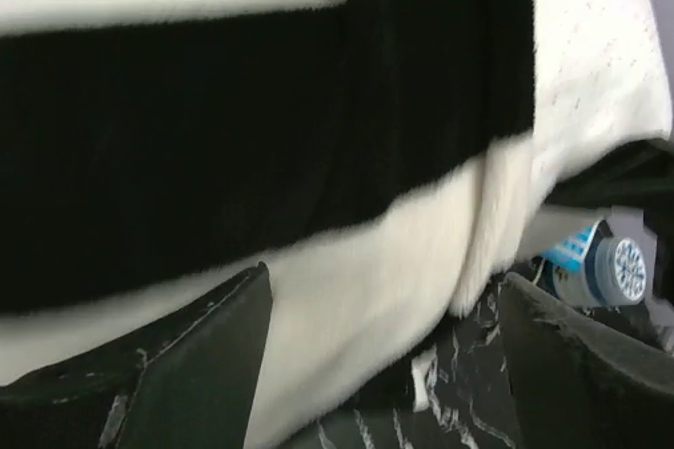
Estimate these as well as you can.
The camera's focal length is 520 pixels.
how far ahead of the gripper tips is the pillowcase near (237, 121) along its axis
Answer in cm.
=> 2.8 centimetres
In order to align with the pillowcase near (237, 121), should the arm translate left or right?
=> left
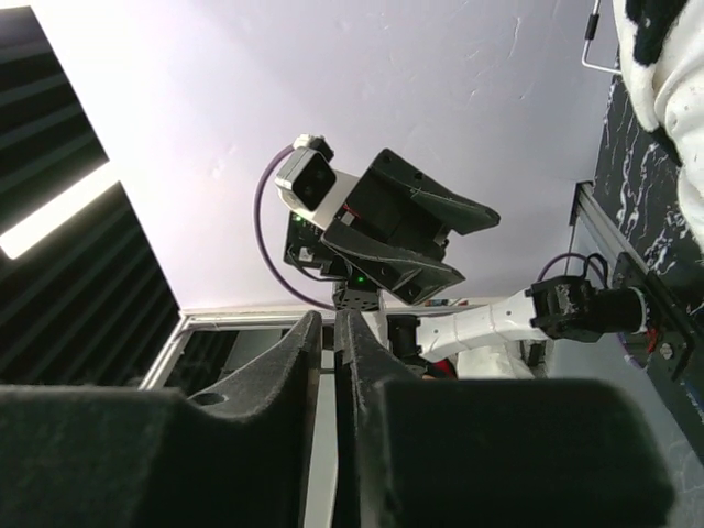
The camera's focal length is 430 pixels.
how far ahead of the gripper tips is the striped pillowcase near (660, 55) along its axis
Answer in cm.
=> 13.1 centimetres
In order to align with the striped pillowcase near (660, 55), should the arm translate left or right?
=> right
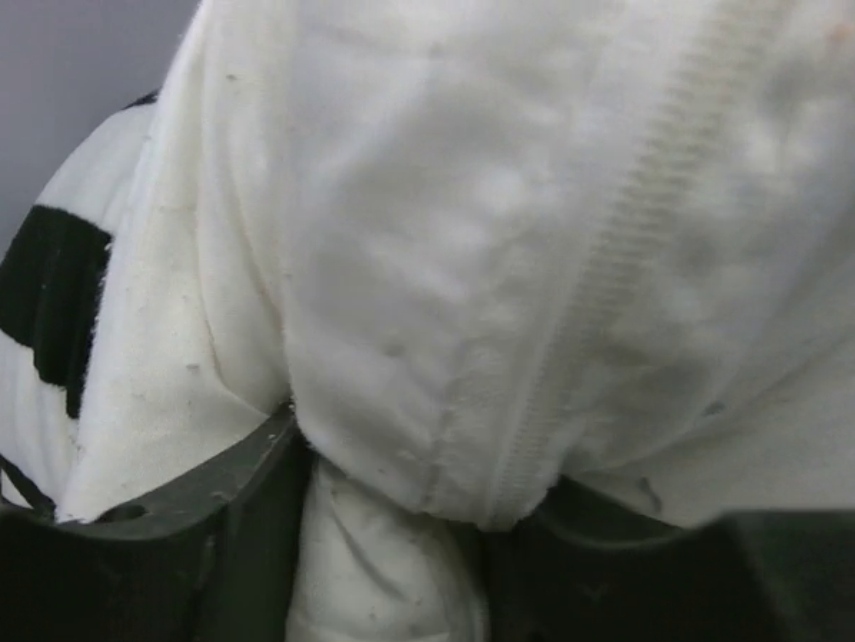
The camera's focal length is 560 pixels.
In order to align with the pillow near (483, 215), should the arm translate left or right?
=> right
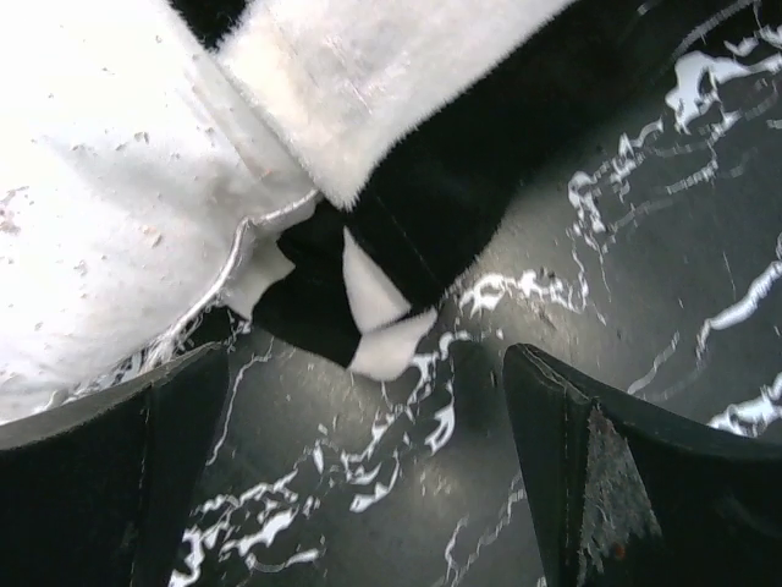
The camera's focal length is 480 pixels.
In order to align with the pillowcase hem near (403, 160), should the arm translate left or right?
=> right
